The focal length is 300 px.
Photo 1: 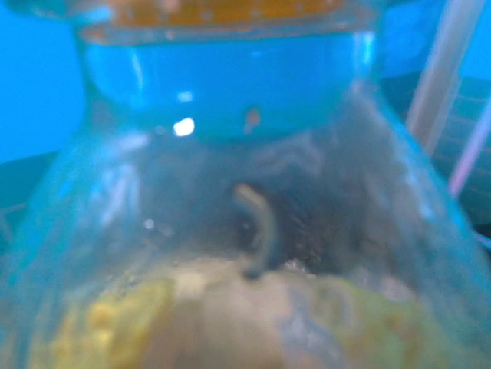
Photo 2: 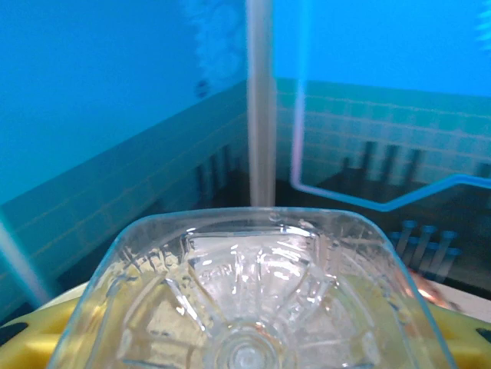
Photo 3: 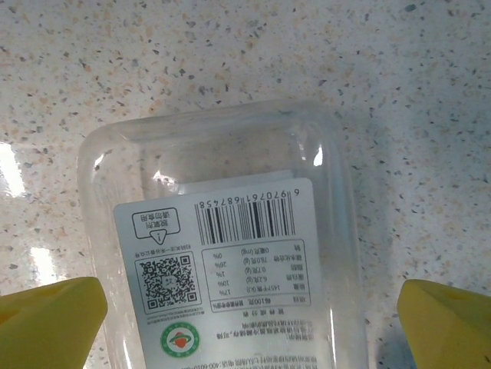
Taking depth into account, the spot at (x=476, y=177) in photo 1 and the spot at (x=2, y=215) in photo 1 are sixty-two centimetres apart.
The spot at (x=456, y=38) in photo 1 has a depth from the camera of forty-four centimetres.
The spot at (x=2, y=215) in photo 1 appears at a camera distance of nineteen centimetres.
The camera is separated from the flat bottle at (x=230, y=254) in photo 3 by nine centimetres.
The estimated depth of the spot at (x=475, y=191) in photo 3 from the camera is sixteen centimetres.
